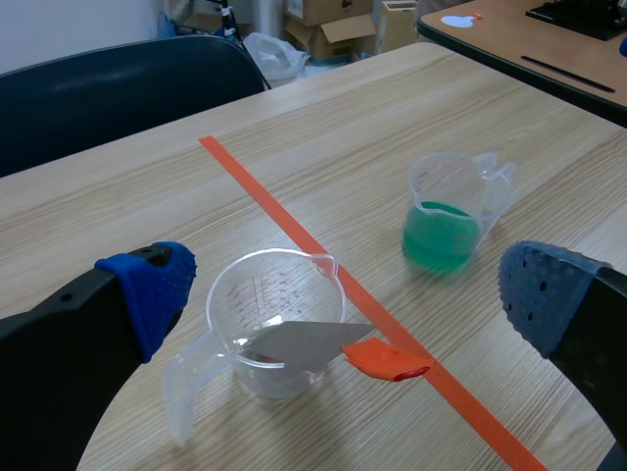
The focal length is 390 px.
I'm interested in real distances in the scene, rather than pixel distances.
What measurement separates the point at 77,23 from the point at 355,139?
1.14m

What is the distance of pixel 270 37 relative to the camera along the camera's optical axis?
2225 mm

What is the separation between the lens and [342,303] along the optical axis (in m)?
0.26

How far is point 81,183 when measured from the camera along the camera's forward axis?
456 mm

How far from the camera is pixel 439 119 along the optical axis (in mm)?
587

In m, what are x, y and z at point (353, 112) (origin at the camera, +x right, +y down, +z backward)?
(0.056, -0.200, -0.588)

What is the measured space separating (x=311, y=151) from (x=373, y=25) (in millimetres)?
2214

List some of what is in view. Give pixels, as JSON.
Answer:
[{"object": "grey metal strip", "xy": [305, 342]}]

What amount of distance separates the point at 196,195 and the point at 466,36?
700 millimetres

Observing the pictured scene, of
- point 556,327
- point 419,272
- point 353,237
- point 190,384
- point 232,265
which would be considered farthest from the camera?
point 353,237

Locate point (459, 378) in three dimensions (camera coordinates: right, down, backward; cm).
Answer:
(11.8, 11.1, -31.6)

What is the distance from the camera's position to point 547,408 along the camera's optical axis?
30.2cm

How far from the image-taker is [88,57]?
0.51 meters

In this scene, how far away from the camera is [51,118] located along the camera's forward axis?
493 millimetres

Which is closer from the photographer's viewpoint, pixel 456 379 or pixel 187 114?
pixel 456 379

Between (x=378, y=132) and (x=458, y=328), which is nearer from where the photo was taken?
(x=458, y=328)

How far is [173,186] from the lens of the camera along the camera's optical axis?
1.507 ft

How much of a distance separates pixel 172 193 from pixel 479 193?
0.34 m
